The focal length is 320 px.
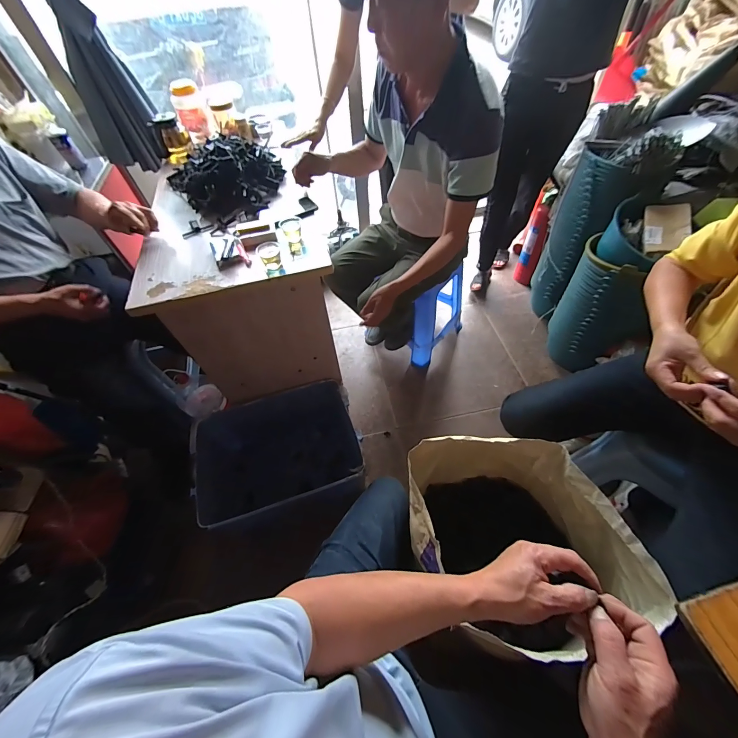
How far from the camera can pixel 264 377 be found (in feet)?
3.57

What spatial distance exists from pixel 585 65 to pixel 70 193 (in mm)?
1657

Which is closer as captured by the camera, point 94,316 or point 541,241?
point 94,316

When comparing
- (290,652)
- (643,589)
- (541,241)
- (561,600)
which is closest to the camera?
(290,652)

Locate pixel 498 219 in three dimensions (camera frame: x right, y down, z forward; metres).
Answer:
(0.609, -0.705, 1.493)

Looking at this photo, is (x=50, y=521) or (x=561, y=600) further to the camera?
(x=50, y=521)

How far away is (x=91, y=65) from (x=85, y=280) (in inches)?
31.13

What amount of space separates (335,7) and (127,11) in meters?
0.73

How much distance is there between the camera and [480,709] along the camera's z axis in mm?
475

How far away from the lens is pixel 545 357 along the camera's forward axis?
4.898 feet

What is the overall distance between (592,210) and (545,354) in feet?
2.03

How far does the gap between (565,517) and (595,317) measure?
82.3cm

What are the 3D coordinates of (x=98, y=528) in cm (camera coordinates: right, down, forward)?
(-79.7, 46.9, 93.2)

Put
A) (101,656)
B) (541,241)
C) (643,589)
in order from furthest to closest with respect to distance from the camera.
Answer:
(541,241) > (643,589) > (101,656)

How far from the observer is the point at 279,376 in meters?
1.09

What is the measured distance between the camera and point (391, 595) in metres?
0.35

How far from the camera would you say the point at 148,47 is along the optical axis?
47.91 inches

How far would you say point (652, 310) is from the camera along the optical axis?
608 mm

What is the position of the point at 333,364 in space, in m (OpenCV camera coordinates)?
(-0.121, -0.014, 1.089)

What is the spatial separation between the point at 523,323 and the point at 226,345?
1367 mm

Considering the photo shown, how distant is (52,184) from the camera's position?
2.779ft

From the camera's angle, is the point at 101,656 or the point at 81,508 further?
the point at 81,508

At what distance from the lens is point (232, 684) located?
205mm
